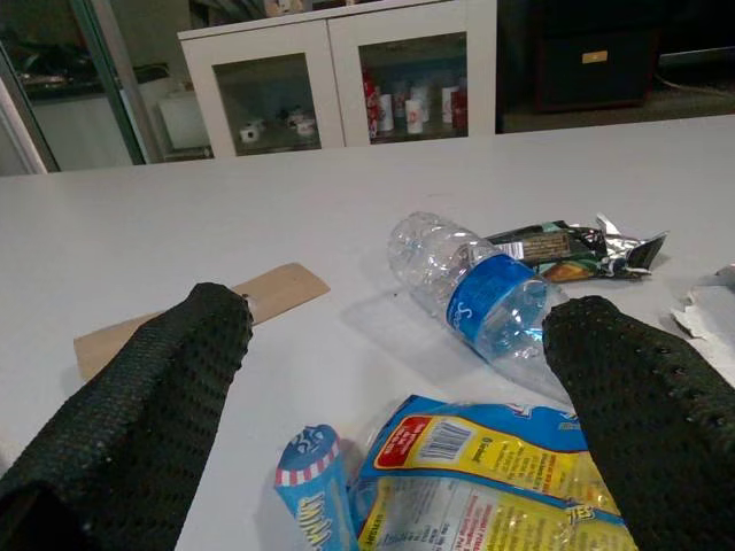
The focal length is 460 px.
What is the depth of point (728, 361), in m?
0.216
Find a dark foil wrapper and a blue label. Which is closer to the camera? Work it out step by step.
Dark foil wrapper: at (569, 247), depth ≈ 28.5 cm
Blue label: at (478, 287), depth ≈ 22.7 cm
Compare the depths: 22.7 < 28.5
Answer: blue label
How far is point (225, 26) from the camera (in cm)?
99.0
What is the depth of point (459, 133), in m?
1.052
